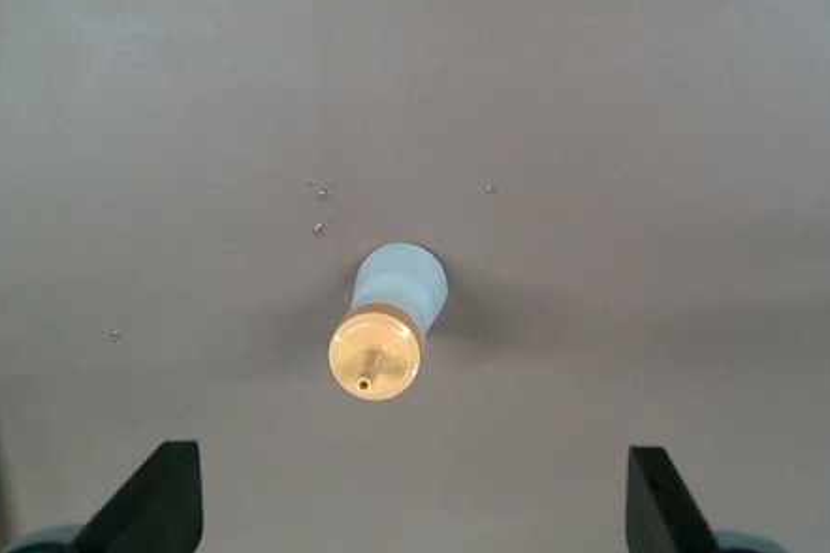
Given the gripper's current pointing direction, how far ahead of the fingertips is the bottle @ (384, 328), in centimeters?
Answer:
24.4 centimeters
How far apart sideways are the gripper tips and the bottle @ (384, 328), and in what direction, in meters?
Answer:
left 0.033 meters
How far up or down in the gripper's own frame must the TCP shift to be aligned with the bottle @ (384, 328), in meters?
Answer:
down 0.043 meters
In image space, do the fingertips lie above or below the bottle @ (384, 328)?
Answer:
below
